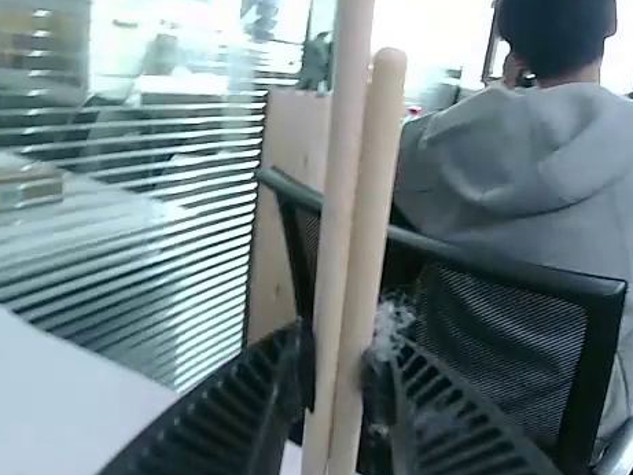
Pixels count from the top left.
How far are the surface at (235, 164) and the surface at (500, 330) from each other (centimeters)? around 80.9cm
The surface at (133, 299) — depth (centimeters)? around 117.3cm
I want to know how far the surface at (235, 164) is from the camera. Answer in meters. around 1.321m
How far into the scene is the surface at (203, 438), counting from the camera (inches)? around 3.8in
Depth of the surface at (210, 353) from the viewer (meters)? around 1.375m
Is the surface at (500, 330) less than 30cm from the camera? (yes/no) no
